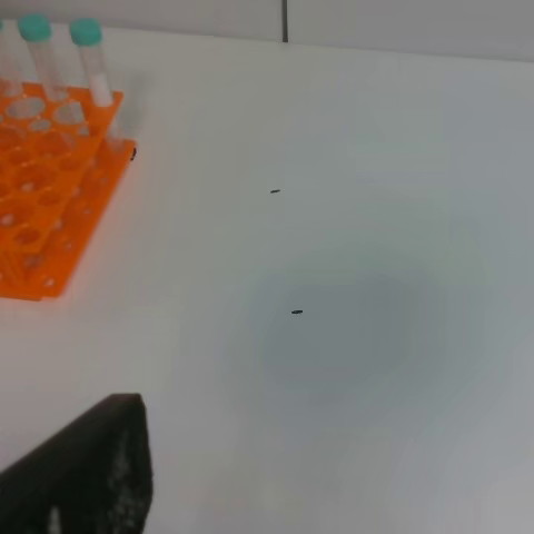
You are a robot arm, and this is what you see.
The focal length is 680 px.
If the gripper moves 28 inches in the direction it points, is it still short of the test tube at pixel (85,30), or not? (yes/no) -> No
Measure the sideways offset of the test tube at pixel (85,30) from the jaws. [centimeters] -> Left by 17.9 centimeters
